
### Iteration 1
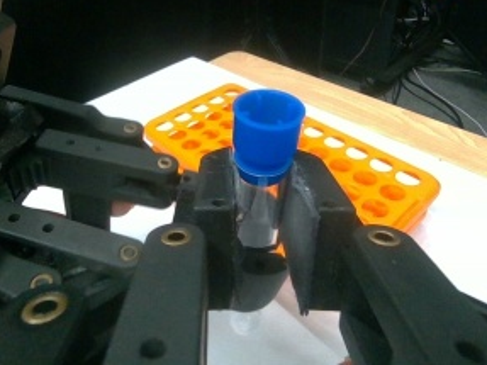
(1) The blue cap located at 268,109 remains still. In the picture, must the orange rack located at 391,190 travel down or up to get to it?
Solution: up
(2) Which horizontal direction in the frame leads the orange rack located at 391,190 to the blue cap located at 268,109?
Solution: left
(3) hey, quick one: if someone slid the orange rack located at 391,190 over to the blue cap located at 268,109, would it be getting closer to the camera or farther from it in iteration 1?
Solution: closer
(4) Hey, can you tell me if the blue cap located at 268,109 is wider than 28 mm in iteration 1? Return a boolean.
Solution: False

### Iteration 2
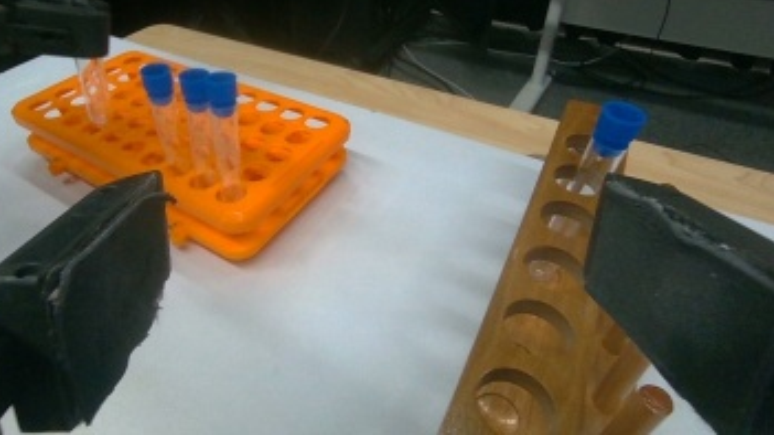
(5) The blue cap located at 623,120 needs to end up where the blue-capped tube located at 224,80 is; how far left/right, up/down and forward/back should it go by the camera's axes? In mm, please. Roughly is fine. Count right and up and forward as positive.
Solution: [-168, 24, 48]
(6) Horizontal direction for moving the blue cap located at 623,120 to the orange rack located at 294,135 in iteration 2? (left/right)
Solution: left
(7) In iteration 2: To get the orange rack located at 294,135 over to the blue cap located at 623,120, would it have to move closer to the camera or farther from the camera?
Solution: closer
